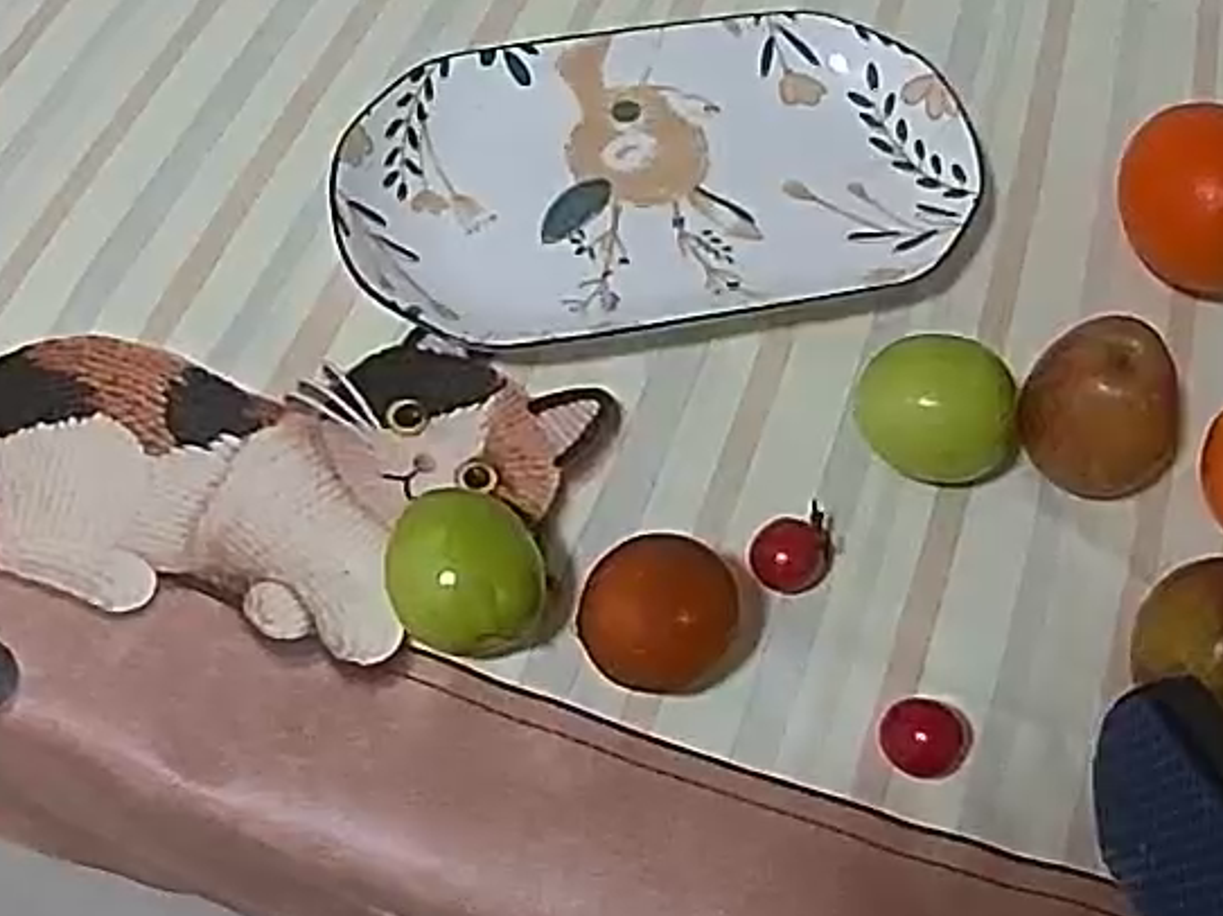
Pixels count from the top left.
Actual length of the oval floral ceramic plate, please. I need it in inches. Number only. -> 10.9
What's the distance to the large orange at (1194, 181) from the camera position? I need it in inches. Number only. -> 20.7
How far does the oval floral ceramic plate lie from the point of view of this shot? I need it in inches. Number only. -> 23.5
